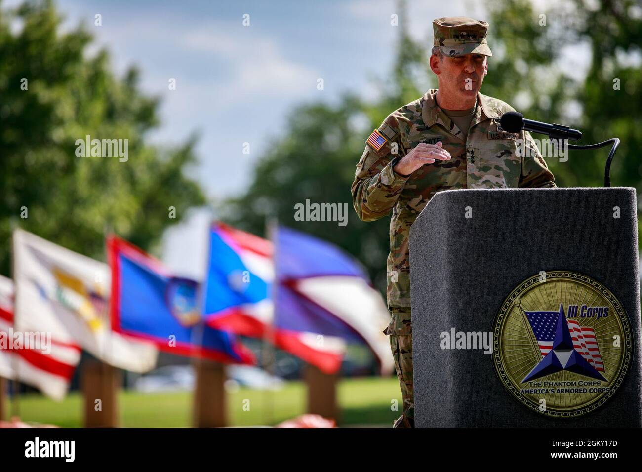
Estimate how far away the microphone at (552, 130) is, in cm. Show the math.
Edges: (499, 122), (582, 133)
Real size parallel to the image plane ≈ 31.3 cm
Apparent size = sqrt((582 - 499)^2 + (133 - 122)^2) = 84 px
Focal length ≈ 850 px
Depth = focal length * real size / apparent size = 850 * 31.3 / 84 = 316.7 cm
